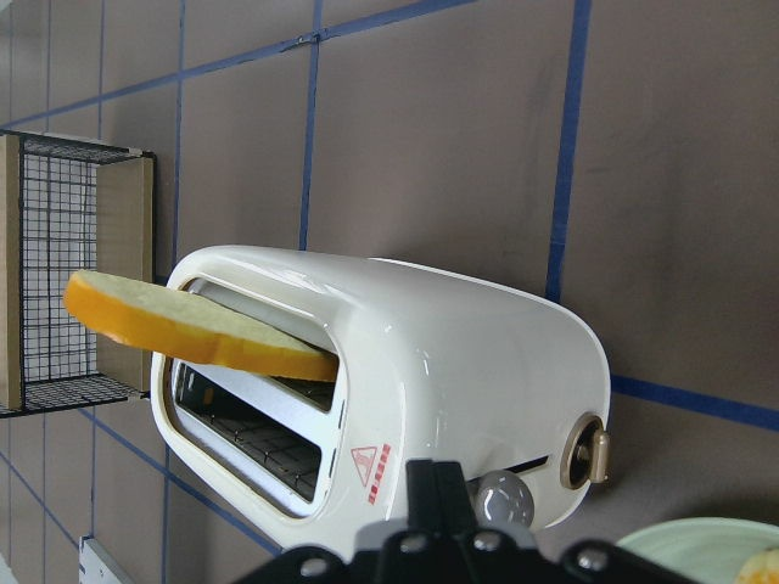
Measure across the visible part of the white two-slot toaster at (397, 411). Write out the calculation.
Actual size ≈ 25.2 cm
Edges: (152, 385), (604, 433)
Size in the image = √((604 - 152)² + (433 - 385)²) = 455 px
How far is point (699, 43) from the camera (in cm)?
28.7
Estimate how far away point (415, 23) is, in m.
0.414
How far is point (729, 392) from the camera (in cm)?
28.2
